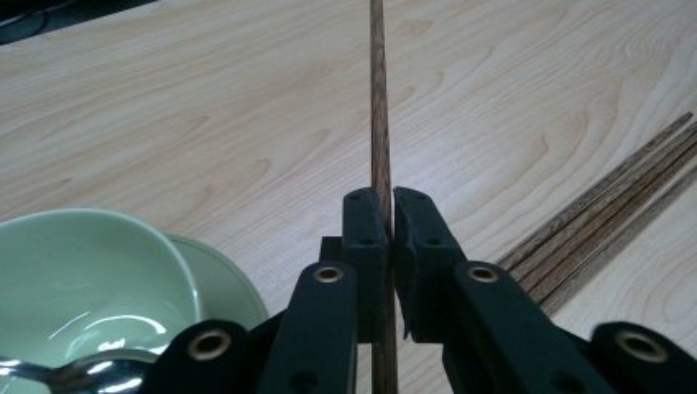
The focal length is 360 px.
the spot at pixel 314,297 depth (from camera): 6.7 centimeters
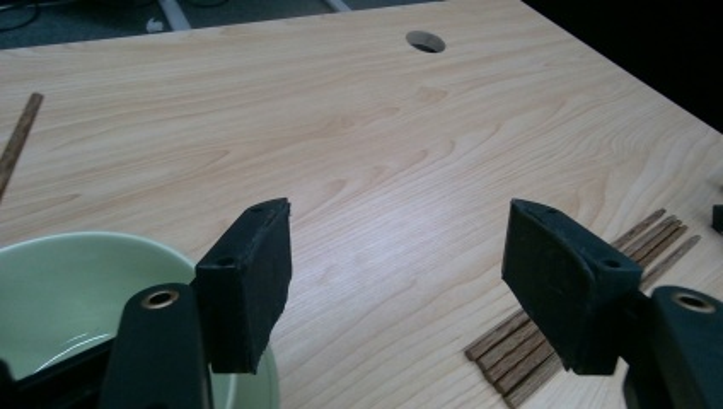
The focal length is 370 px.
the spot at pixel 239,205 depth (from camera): 30.0 centimeters
